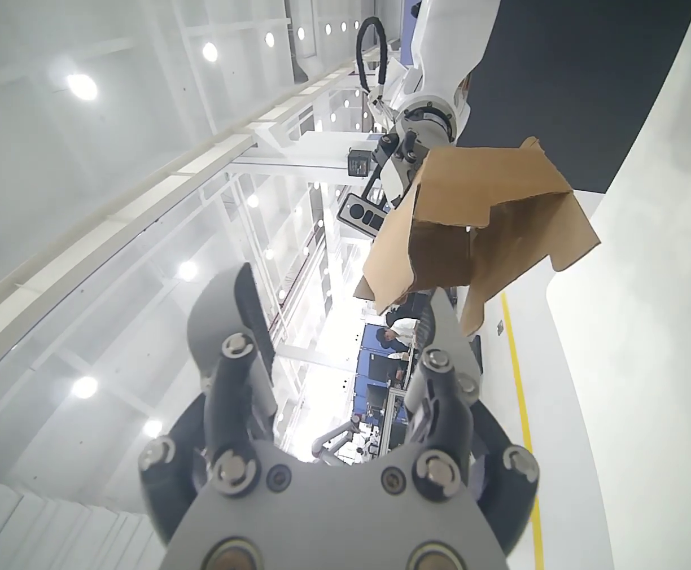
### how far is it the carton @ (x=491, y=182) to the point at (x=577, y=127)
about 1.09 metres

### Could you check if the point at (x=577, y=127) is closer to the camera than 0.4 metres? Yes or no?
no

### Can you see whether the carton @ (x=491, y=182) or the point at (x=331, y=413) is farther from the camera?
the point at (x=331, y=413)

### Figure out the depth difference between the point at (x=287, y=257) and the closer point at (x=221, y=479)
about 9.36 metres

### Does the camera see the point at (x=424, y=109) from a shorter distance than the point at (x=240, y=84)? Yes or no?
yes

